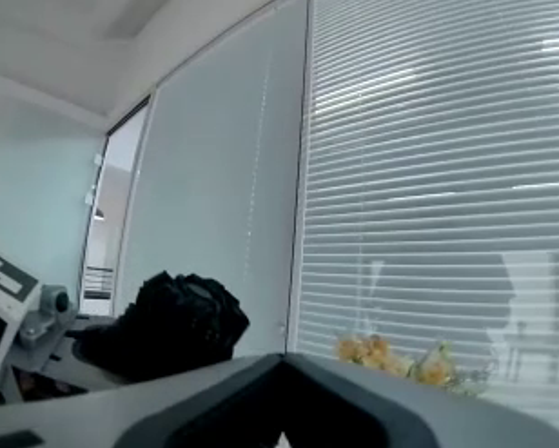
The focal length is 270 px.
From where the picture was taken, the surface at (211, 262) is about 33.7 inches away.
The surface at (296, 296) is at a depth of 25.1 inches.
From the viewpoint of this photo, the surface at (95, 289) is 74.1 inches away.
Between the surface at (262, 64) and the surface at (322, 218), the nearer to the camera turns out to be the surface at (322, 218).
From where the picture was taken, the surface at (49, 194) is about 68.4 inches away.
